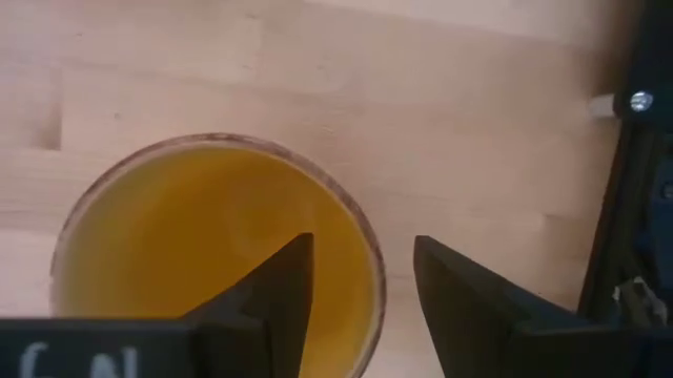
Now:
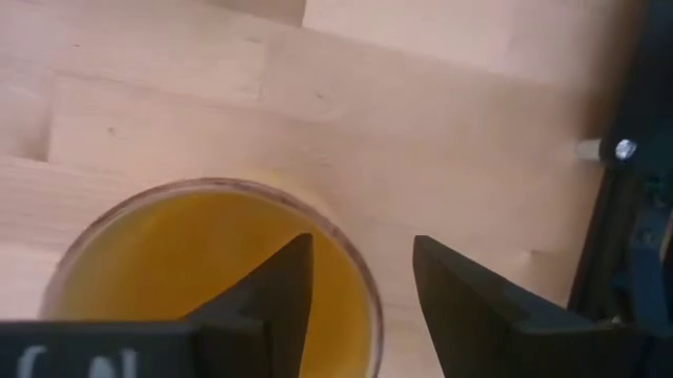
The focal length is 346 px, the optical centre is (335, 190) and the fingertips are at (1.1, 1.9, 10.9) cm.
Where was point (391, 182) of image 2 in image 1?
[397, 150]
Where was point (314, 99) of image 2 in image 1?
[315, 71]
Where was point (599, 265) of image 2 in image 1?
[618, 224]
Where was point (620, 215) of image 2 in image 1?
[639, 170]
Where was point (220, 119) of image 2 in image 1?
[221, 97]
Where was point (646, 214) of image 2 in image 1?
[666, 166]
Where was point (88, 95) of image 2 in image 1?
[93, 82]
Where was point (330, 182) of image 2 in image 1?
[335, 153]
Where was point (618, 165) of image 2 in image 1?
[636, 118]
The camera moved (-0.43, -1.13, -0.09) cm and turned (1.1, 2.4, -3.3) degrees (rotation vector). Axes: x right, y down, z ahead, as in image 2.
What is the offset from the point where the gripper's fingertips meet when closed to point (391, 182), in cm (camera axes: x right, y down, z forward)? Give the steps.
In image 1: (397, 150)
Lens distortion: small
Corrected for the turn = (397, 150) rotated by (-1.1, -2.4, 3.3) degrees = (384, 160)
Parallax in y = 160 - 182 = -22 px
Pixels from centre = 160 - 190 = -30 px
Depth = (focal length * move down - pixels from centre * move ahead) / parallax = (346 * (-1.13) - (-30) * (-0.09)) / (-22) = (-390.98 - 2.7) / (-22) = -393.68 / (-22) = 17.9 cm
Right of the camera = (x - centre x) * depth / focal length = (391 - 335) * 17.9 / 346 = 2.9 cm
Down from the camera = (y - centre y) * depth / focal length = (182 - 190) * 17.9 / 346 = -0.4 cm
Offset = (right, down, depth) - fingertips = (2.9, -0.4, 17.9) - (1.1, 1.9, 10.9) = (1.8, -2.3, 7.0) cm
If I closed now, would that point be between the fingertips? no
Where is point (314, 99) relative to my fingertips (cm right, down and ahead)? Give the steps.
In image 1: (315, 71)
Lens distortion: small
Corrected for the turn = (315, 71) rotated by (-1.1, -2.4, 3.3) degrees = (307, 77)
Parallax in y = 77 - 99 = -22 px
Pixels from centre = 77 - 190 = -113 px
Depth = (focal length * move down - pixels from centre * move ahead) / parallax = (346 * (-1.13) - (-113) * (-0.09)) / (-22) = (-390.98 - 10.17) / (-22) = -401.15 / (-22) = 18.2 cm
Right of the camera = (x - centre x) * depth / focal length = (314 - 335) * 18.2 / 346 = -1.1 cm
Down from the camera = (y - centre y) * depth / focal length = (99 - 190) * 18.2 / 346 = -4.8 cm
Offset = (right, down, depth) - fingertips = (-1.1, -4.8, 18.2) - (1.1, 1.9, 10.9) = (-2.2, -6.7, 7.3) cm
If I closed now, would that point be between the fingertips? no
